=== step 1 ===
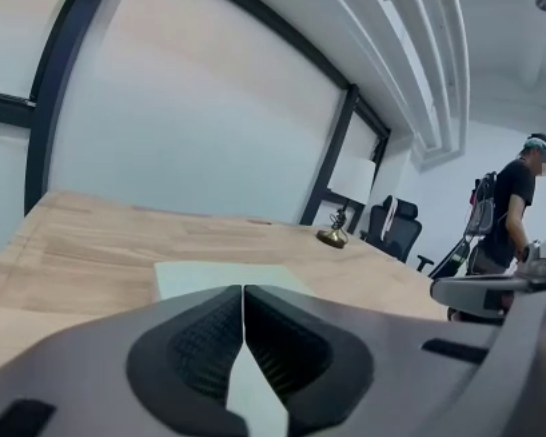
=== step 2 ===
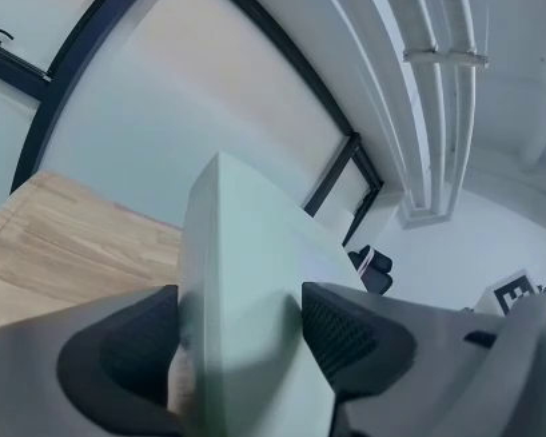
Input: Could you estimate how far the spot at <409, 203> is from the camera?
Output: 247.0 centimeters
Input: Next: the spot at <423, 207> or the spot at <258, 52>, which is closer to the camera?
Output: the spot at <258, 52>
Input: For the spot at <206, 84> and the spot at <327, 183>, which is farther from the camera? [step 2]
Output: the spot at <327, 183>
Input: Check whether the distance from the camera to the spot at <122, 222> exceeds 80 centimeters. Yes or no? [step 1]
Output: no
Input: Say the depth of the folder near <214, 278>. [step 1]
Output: 26.3 centimeters
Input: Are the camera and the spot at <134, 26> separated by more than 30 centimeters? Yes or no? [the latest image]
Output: yes
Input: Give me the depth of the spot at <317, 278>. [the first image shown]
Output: 52.3 centimeters
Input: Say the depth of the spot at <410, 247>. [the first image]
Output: 178.0 centimeters
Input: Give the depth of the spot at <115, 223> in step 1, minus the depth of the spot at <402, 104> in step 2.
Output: -80.8 centimeters
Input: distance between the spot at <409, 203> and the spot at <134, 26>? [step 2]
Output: 313.6 centimeters
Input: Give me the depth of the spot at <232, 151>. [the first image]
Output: 100.8 centimeters
